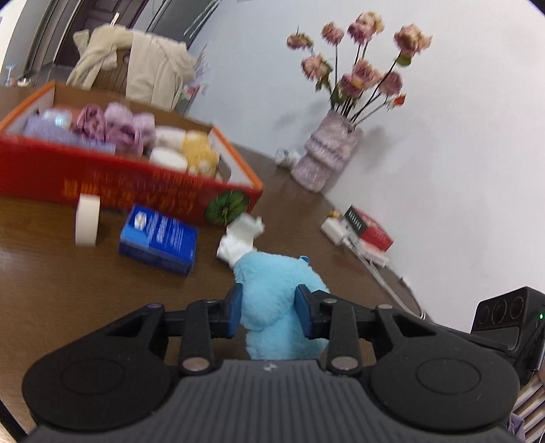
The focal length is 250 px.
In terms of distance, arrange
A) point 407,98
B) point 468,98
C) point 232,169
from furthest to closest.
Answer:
1. point 407,98
2. point 468,98
3. point 232,169

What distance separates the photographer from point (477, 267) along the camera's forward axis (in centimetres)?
45.4

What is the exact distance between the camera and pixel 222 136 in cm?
43.3

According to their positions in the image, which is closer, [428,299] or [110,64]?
[428,299]

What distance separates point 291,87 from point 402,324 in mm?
1108

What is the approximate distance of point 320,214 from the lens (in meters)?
0.626

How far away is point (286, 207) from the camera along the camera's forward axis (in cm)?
53.1

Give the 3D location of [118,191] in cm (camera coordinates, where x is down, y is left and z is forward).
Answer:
(-3.6, 15.7, 22.3)

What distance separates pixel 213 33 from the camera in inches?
71.26

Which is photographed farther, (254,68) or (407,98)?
(254,68)

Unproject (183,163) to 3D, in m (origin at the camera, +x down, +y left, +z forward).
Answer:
(-0.095, 0.133, 0.355)

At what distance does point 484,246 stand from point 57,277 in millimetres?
739

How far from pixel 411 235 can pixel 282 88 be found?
84.4 cm

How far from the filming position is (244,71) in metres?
1.295

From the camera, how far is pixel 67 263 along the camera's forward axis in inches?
6.39

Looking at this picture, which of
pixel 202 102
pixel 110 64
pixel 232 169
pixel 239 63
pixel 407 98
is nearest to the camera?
pixel 232 169

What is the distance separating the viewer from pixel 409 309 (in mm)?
482

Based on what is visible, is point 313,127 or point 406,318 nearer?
point 406,318

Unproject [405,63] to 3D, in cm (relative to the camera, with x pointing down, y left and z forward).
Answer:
(-36.8, -30.1, 42.8)

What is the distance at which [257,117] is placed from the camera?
44.80 inches

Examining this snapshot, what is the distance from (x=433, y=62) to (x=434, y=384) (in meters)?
0.863

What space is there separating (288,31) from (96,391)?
1.476 meters

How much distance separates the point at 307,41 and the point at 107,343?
2.775ft
